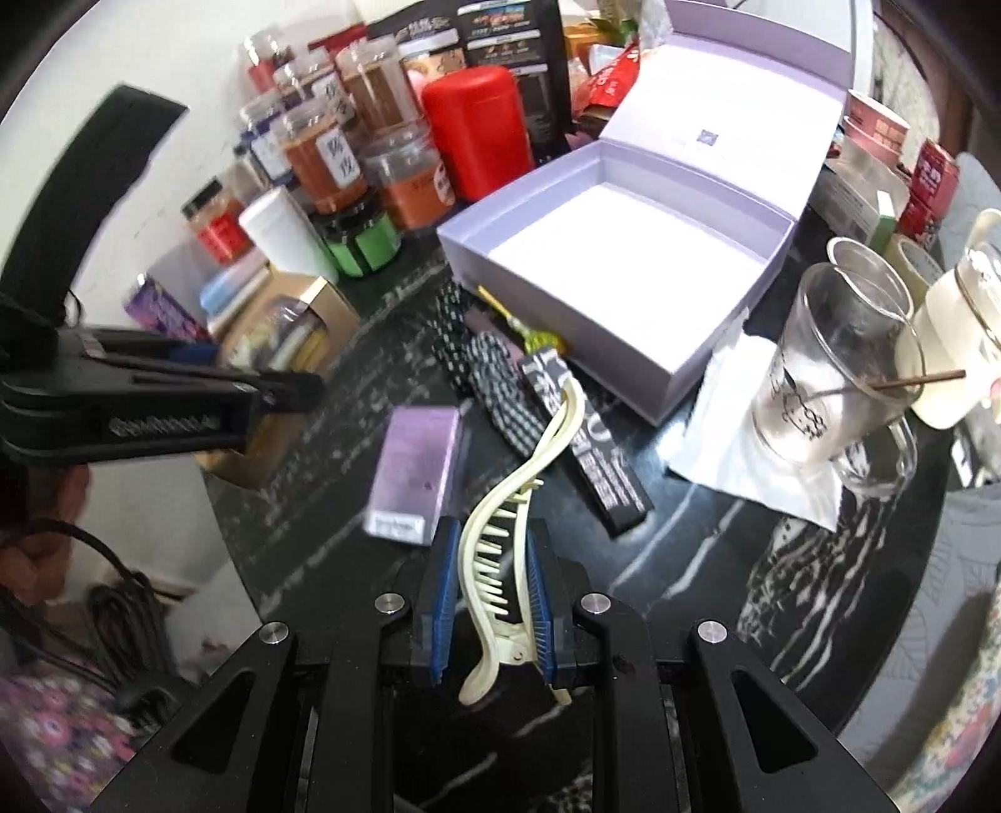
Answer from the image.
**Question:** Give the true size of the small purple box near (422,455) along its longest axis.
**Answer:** 0.091 m

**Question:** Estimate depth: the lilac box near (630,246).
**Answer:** 0.306 m

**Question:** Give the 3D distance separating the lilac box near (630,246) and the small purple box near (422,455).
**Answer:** 0.256 m

